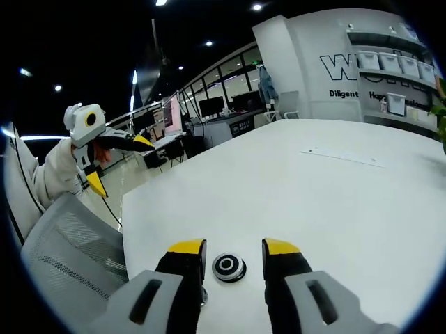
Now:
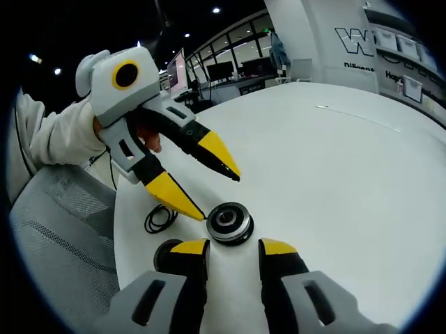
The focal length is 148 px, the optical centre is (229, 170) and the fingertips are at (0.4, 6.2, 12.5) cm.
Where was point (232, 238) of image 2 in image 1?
[231, 278]
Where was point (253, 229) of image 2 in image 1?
[245, 270]
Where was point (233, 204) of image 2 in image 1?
[231, 254]
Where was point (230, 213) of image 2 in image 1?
[229, 261]
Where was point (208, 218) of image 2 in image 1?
[213, 263]
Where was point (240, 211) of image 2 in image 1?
[236, 259]
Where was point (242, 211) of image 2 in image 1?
[238, 259]
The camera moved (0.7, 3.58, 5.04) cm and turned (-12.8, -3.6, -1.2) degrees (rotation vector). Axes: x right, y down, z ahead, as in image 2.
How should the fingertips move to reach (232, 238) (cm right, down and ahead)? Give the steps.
Same point in image 1: (231, 278)
Lens distortion: too large to triangulate
Depth by eye ≈ 11.6 cm
Right of the camera ≈ 0.2 cm
Down from the camera ≈ 5.7 cm
Offset = (right, down, depth) - fingertips = (0.2, 5.7, 11.6) - (0.4, 6.2, 12.5) = (-0.2, -0.5, -0.9) cm
Between the fingers? yes
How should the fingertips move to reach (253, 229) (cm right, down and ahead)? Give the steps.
Same point in image 1: (245, 270)
Lens distortion: too large to triangulate
Depth by eye ≈ 13.1 cm
Right of the camera ≈ 2.2 cm
Down from the camera ≈ 5.5 cm
Offset = (right, down, depth) - fingertips = (2.2, 5.5, 13.1) - (0.4, 6.2, 12.5) = (1.8, -0.7, 0.6) cm
Between the fingers? maybe
